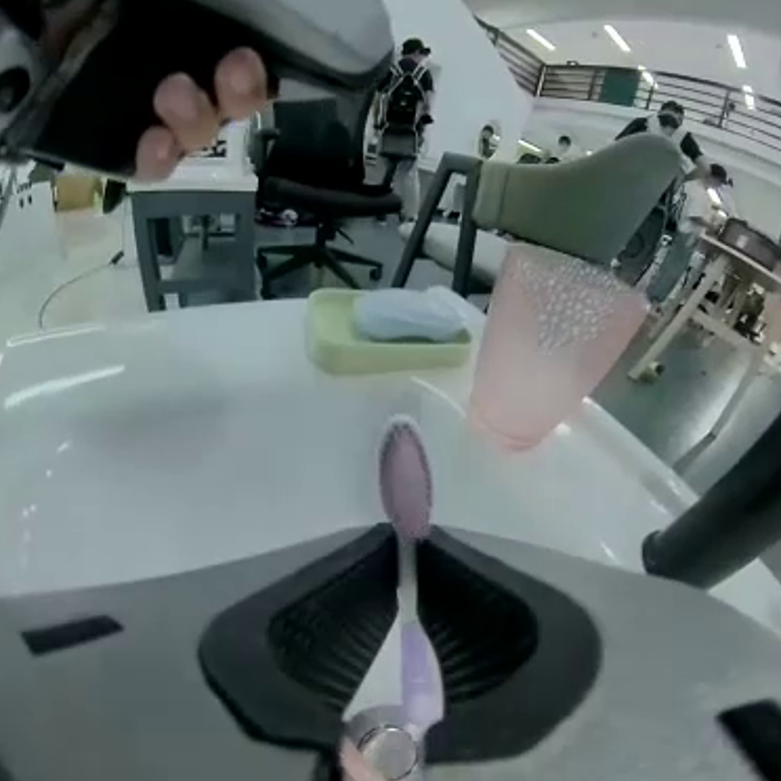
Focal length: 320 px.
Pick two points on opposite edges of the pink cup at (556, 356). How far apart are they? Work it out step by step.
True span ≈ 6.8 cm
Opposite edges: (490, 309), (596, 385)
Span in pixels = √((596 − 490)² + (385 − 309)²) = 130 px
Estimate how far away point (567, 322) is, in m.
0.136
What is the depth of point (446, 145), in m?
3.667
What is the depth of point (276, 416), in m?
0.160
